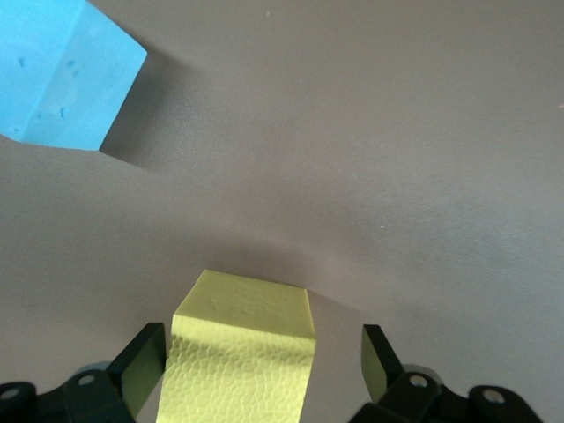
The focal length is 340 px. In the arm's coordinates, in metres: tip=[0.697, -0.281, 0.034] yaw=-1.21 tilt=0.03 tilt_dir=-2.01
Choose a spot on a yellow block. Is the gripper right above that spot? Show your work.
Yellow block: pixel (240, 361)
Going straight down, the gripper lands at: (263, 344)
Offset right in the image ≈ -0.009 m
Offset up in the image ≈ 0.004 m
Image right, in the arm's axes = (cos(yaw), sin(yaw)) = (cos(-1.21), sin(-1.21)) = (0.353, -0.936)
Image up, in the arm's axes = (-sin(yaw), cos(yaw)) = (0.936, 0.353)
Move = offset right × image right + offset up × image up = -0.009 × (0.353, -0.936) + 0.004 × (0.936, 0.353) = (0.001, 0.010) m
Goal = tip + move = (0.697, -0.281) + (0.001, 0.010) = (0.698, -0.271) m
Distance to move = √(0.001² + 0.010²) = 0.010 m
Lined up (within 0.02 m)? 0.010 < 0.02, so yes
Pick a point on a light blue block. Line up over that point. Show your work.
Light blue block: pixel (71, 65)
Going straight down, the gripper lands at: (263, 344)
Offset right in the image ≈ -0.072 m
Offset up in the image ≈ 0.126 m
Image right, in the arm's axes = (cos(yaw), sin(yaw)) = (cos(-1.21), sin(-1.21)) = (0.353, -0.936)
Image up, in the arm's axes = (-sin(yaw), cos(yaw)) = (0.936, 0.353)
Move = offset right × image right + offset up × image up = -0.072 × (0.353, -0.936) + 0.126 × (0.936, 0.353) = (0.093, 0.112) m
Goal = tip + move = (0.697, -0.281) + (0.093, 0.112) = (0.790, -0.169) m
Distance to move = √(0.093² + 0.112²) = 0.146 m
Lined up before moving (within 0.02 m)? 0.146 ≥ 0.02, so no
